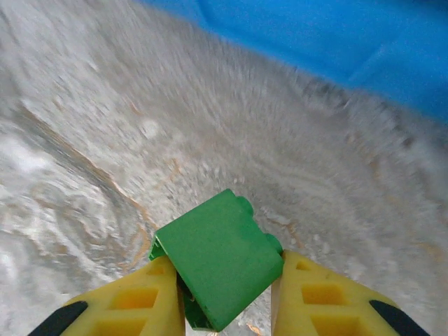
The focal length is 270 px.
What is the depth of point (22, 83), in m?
0.167
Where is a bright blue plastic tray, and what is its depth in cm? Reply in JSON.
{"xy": [385, 47], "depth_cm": 8.1}
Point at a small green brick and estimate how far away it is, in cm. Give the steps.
Location: (226, 262)
Edge pixels: (190, 211), (248, 305)
Span in pixels = sqrt((248 - 190)^2 + (305 - 211)^2) = 110 px
Real span ≈ 3.2 cm
Depth = focal length * real span / span in pixels = 270 * 3.2 / 110 = 7.9 cm
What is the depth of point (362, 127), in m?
0.132
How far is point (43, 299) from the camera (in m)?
0.152
